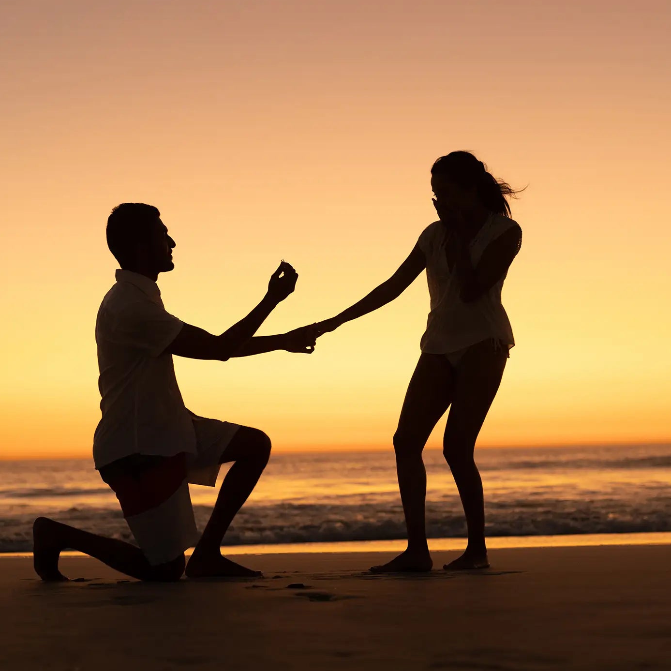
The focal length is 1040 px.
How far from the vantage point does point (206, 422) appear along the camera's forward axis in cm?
484

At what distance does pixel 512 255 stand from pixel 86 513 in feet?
40.9

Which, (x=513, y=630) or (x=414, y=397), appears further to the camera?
(x=414, y=397)

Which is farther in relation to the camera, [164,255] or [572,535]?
[572,535]

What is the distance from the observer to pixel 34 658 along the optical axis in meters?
2.84

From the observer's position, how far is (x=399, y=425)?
521cm

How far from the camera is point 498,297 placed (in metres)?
5.14

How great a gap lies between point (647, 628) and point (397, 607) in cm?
85

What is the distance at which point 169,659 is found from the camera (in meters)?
2.80

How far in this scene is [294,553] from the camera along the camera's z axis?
7.50 m

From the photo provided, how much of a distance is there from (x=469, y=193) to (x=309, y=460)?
35.0 meters

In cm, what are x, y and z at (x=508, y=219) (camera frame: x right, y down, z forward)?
(86, -58, 521)

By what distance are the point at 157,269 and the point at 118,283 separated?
0.21 metres

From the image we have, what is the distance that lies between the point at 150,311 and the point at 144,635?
70.6 inches

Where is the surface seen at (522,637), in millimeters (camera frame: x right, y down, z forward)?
(539, 874, 3009)

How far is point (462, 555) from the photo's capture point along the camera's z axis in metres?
5.24

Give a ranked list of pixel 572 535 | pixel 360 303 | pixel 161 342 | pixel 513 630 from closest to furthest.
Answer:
1. pixel 513 630
2. pixel 161 342
3. pixel 360 303
4. pixel 572 535

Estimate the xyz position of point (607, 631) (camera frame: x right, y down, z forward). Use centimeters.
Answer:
(81, 88, 312)

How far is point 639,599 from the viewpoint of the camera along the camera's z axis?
3788mm

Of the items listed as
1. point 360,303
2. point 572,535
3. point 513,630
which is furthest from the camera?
point 572,535

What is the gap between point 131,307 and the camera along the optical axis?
4586mm

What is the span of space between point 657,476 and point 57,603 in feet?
73.2

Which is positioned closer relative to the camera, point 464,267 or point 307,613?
point 307,613
